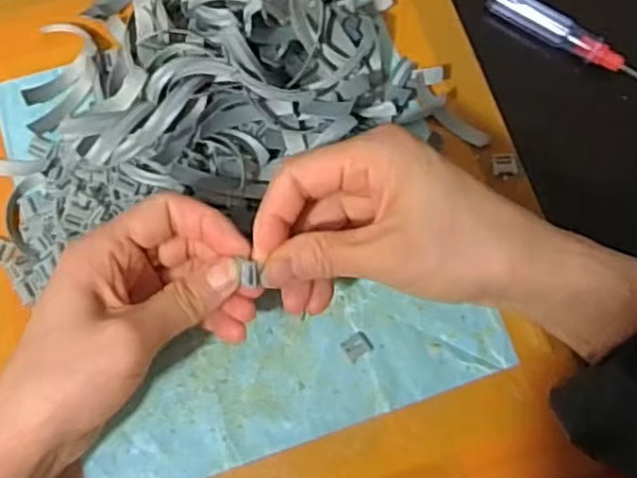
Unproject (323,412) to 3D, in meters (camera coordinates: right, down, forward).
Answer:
(0.002, 0.085, 0.360)

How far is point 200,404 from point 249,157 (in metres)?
0.129

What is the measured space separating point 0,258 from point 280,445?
0.563 feet

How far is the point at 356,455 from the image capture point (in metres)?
0.355

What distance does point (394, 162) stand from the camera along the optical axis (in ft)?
0.991

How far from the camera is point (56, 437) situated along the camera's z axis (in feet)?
0.938

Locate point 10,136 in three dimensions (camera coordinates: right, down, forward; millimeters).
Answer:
(-168, -56, 392)

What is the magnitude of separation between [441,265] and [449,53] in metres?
0.164

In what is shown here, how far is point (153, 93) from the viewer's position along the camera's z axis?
1.212ft

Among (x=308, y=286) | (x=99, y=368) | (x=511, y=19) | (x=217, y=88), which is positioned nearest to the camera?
(x=99, y=368)

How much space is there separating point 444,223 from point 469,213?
11 millimetres

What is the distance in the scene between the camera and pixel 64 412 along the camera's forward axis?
0.282 meters

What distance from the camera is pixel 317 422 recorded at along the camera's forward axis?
35.9cm

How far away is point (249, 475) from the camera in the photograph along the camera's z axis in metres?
0.352

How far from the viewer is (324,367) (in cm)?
36.6

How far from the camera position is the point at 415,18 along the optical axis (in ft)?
1.372

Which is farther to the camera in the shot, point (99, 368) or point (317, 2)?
point (317, 2)

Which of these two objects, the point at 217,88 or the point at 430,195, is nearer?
the point at 430,195

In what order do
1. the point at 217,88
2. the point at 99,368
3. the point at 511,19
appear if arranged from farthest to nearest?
the point at 511,19 > the point at 217,88 > the point at 99,368

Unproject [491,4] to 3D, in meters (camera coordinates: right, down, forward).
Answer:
(0.097, -0.133, 0.416)

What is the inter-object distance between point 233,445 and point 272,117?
0.166 m

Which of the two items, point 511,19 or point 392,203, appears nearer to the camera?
point 392,203

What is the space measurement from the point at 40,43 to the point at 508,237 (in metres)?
0.284
